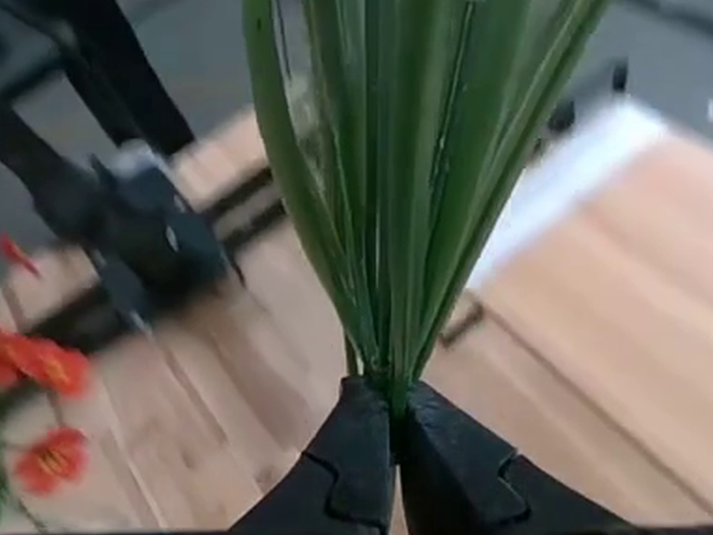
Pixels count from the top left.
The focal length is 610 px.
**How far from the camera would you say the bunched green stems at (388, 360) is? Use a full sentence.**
The camera sees the bunched green stems at (388, 360) at a depth of 4.2in.

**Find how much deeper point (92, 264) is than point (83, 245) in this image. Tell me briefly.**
Along the depth axis, point (92, 264) lies beyond point (83, 245) by 4.6in.

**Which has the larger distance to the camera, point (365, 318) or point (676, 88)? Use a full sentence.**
Of the two, point (365, 318) and point (676, 88), the farther is point (676, 88).

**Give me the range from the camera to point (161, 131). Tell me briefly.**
Point (161, 131) sits 39.0in from the camera.

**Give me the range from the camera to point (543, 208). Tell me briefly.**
Measured from the camera, point (543, 208) is 16.8in away.

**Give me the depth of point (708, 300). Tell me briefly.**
Point (708, 300) lies at roughly 20.2in from the camera.

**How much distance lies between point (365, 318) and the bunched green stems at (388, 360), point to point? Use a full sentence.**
Measured point to point, point (365, 318) and the bunched green stems at (388, 360) are 0.3in apart.

